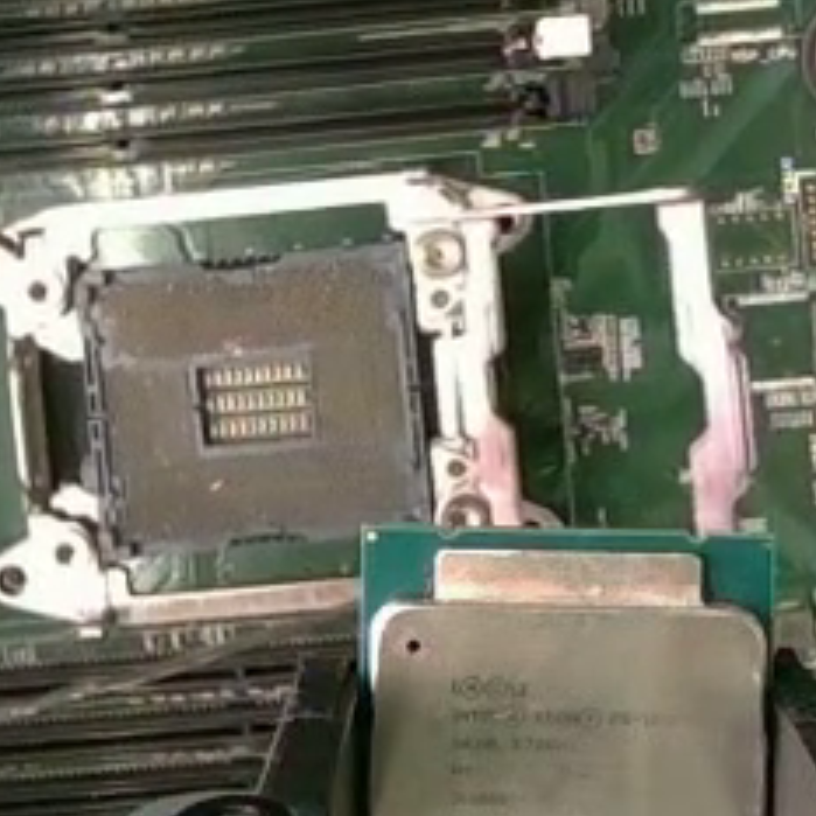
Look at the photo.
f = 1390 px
<question>Which is it in the photo: is the cpu at pixel column 569, row 772 up or down from the motherboard at pixel column 775, row 285?</question>
<answer>Down</answer>
<question>Starting from the cpu at pixel column 569, row 772, which way in the image do you go to reach the socket at pixel column 250, row 404: up or down?</question>
<answer>Up</answer>
<question>Does the socket at pixel column 250, row 404 measure under 100 mm across?</question>
<answer>Yes</answer>
<question>Thinking about the cpu at pixel column 569, row 772, would the socket at pixel column 250, row 404 need to go farther away from the camera or closer to the camera to end up in the same spot?</question>
<answer>Closer</answer>
<question>In relation to the motherboard at pixel column 775, row 285, is the socket at pixel column 250, row 404 right or left in the image?</question>
<answer>Left</answer>
